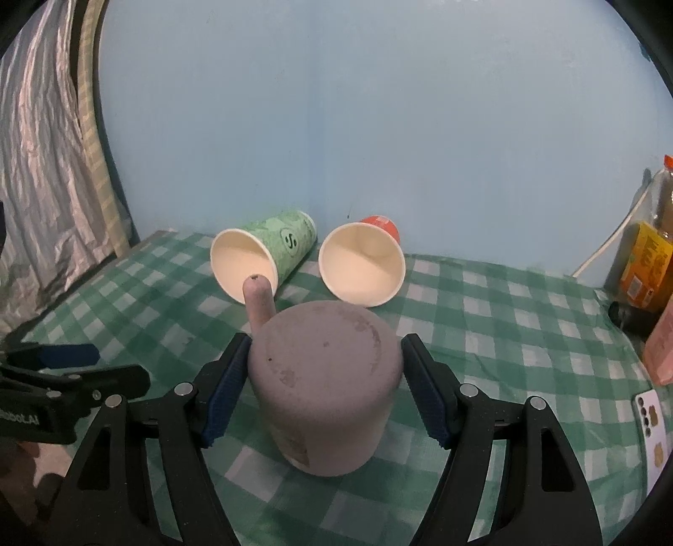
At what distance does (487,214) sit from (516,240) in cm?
6.1

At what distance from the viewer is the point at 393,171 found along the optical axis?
0.30 m

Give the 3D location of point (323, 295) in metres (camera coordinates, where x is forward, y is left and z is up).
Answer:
(0.283, 0.003, -0.024)

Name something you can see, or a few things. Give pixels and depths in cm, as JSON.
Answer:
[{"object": "red cup", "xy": [362, 261], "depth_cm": 28.6}, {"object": "pink mug", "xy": [324, 387], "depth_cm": 8.7}, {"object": "green cup", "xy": [269, 252], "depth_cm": 23.3}, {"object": "checked worktop", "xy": [505, 319], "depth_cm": 23.4}]

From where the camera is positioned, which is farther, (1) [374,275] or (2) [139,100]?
(2) [139,100]

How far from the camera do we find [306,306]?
122mm

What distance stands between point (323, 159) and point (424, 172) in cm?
13.1

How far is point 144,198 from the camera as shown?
17.99 inches

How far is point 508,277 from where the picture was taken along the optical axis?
0.29 meters

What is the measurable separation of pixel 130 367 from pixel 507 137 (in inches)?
15.81

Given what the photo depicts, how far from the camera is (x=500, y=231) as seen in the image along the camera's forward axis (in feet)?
0.96

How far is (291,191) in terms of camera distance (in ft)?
1.17

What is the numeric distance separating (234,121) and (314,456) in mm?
400

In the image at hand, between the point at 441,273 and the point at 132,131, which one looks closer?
the point at 441,273

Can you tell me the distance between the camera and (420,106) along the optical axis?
24.4cm

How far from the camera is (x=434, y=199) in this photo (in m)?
0.30

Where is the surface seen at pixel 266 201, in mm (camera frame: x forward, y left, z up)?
(377, 91, 109)

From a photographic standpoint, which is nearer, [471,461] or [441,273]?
[471,461]
